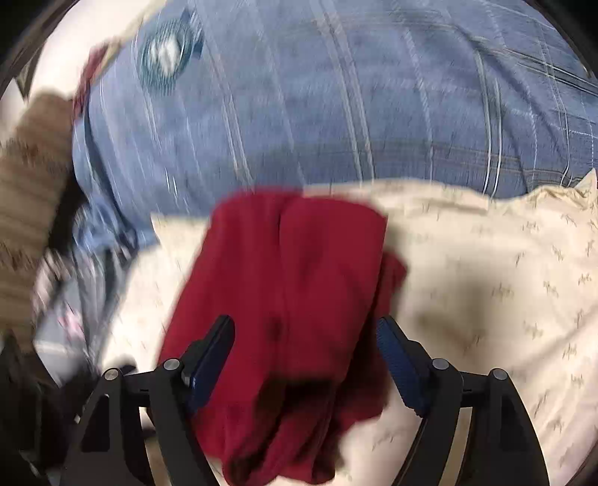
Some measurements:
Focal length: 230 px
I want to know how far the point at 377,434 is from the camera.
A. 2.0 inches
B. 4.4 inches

B

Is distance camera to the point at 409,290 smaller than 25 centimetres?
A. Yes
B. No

A

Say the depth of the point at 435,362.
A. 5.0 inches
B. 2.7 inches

B

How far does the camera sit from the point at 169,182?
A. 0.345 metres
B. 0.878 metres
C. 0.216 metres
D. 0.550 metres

A

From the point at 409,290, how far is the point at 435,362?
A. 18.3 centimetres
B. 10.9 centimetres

B

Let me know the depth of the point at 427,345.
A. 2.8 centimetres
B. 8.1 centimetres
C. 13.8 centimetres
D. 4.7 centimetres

C

